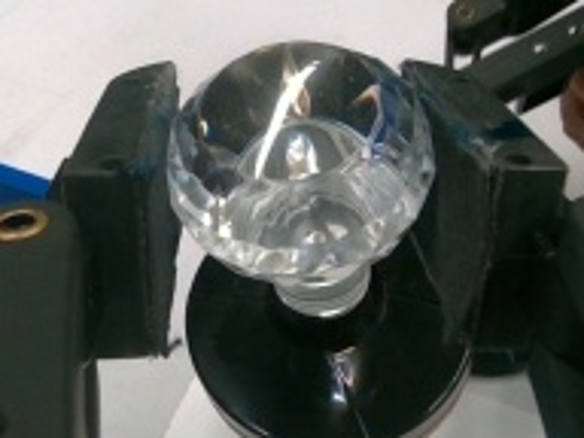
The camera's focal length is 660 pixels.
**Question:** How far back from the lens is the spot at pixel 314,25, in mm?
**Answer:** 384 millimeters

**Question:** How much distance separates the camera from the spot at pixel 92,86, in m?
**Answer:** 0.332 meters

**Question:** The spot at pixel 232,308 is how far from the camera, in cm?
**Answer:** 11.7 centimeters

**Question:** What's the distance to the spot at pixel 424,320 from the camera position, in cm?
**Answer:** 11.3 centimeters

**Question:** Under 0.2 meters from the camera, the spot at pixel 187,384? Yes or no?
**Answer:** no

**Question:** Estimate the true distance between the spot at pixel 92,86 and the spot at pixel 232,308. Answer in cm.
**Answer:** 24.9 centimeters

